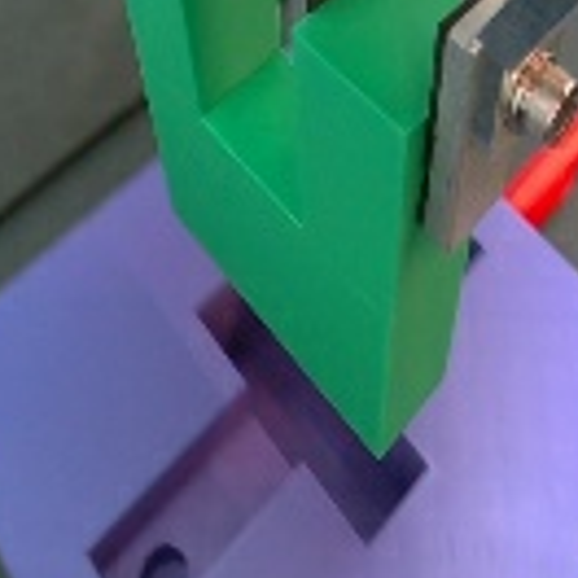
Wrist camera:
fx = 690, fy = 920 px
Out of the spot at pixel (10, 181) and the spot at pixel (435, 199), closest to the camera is the spot at pixel (435, 199).
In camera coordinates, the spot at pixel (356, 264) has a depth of 154mm.
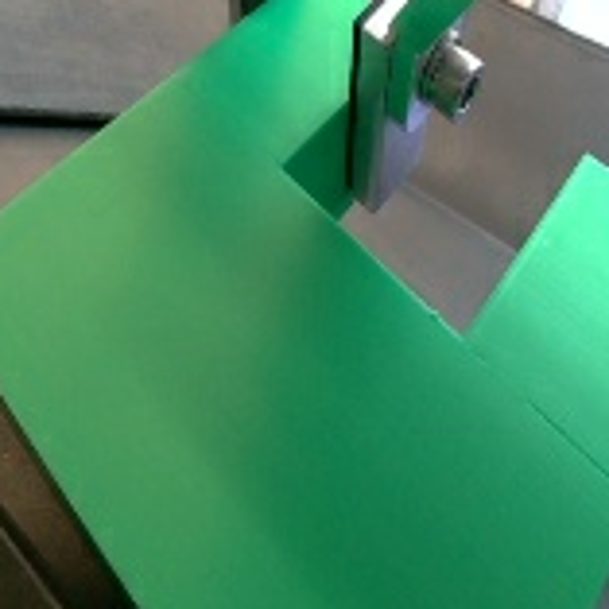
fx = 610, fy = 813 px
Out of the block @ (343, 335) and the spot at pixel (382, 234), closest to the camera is the block @ (343, 335).
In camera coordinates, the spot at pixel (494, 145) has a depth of 535mm.
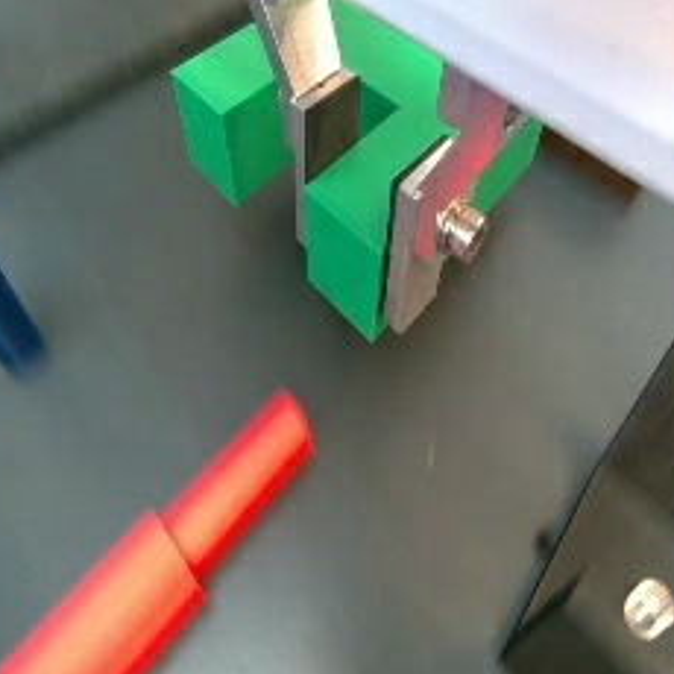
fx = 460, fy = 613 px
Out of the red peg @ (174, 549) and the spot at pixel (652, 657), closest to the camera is the spot at pixel (652, 657).
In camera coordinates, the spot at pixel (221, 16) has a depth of 286mm.
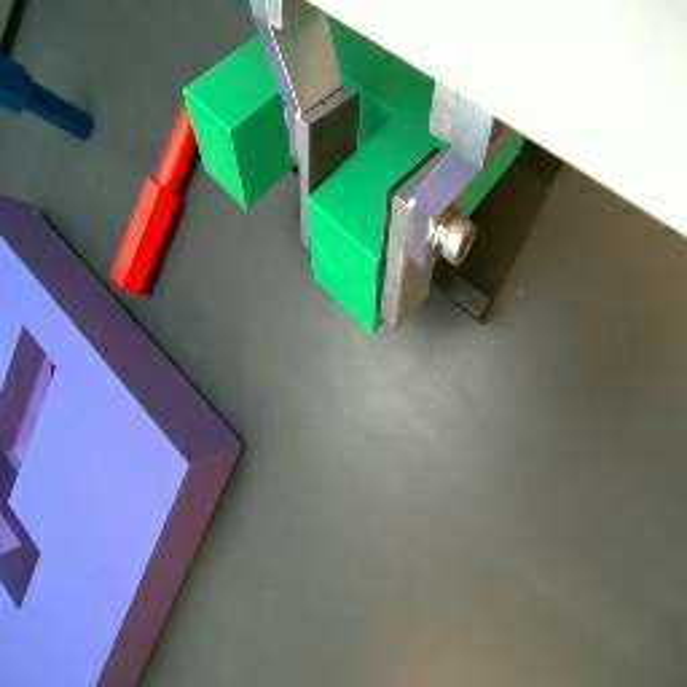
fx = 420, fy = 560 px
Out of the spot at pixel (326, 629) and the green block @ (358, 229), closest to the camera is the green block @ (358, 229).
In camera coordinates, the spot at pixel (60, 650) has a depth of 238mm.
